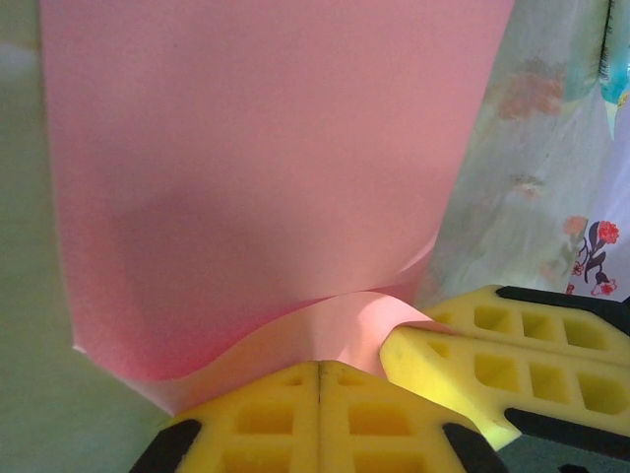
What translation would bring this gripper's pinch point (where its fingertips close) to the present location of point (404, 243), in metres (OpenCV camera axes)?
(0.025, -0.028, 0.017)

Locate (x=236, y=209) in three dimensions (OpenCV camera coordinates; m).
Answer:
(-0.013, -0.005, 0.065)

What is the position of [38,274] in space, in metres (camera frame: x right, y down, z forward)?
(-0.033, 0.005, 0.045)

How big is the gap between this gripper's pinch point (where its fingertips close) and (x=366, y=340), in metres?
0.020

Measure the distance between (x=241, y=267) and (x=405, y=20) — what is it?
65 mm

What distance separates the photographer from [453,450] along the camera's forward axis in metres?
0.056

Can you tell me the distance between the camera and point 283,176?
0.071 m

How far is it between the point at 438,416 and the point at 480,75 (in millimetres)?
107

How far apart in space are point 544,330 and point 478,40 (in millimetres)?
88

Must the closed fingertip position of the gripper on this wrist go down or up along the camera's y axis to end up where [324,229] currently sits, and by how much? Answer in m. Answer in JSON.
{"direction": "up", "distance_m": 0.031}

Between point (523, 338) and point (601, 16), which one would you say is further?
point (601, 16)

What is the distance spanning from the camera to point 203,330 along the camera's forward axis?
0.220ft

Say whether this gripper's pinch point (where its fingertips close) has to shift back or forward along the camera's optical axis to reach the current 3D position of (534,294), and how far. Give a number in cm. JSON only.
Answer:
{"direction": "forward", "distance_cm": 2.5}

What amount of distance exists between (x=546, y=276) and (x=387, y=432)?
0.338 meters

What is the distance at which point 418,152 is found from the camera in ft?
0.348

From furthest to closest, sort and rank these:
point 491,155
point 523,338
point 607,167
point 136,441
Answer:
point 607,167 → point 491,155 → point 523,338 → point 136,441

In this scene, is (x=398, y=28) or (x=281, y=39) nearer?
(x=281, y=39)

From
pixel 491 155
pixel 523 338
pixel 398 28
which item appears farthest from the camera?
pixel 491 155

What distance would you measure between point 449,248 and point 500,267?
3.35 inches

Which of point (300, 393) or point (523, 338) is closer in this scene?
point (300, 393)

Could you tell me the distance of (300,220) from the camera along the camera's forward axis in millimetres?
78

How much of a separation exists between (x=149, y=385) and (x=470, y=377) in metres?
0.074

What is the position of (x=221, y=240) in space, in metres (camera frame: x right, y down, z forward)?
(-0.016, 0.001, 0.065)

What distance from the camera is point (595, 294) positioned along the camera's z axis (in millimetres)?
539

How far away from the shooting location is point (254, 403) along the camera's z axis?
70mm

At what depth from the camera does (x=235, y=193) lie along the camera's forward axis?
0.211ft

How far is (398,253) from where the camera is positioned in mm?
111
